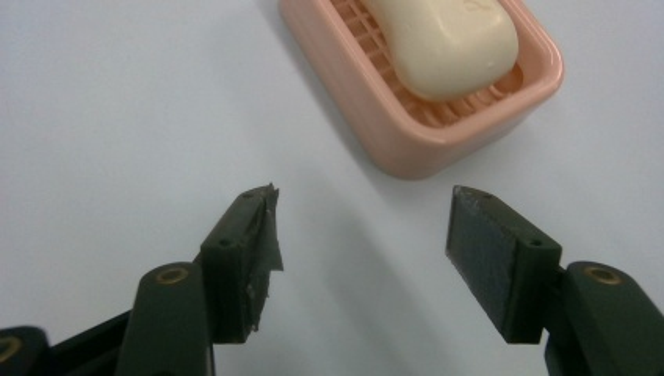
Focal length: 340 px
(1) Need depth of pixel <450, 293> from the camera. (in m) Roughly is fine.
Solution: It's about 0.14 metres away.
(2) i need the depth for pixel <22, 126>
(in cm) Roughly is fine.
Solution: 14 centimetres from the camera.
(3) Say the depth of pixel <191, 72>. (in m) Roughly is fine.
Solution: 0.16 metres, roughly.
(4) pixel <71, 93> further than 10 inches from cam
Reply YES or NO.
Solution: NO
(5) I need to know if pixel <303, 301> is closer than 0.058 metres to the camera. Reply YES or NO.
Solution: NO
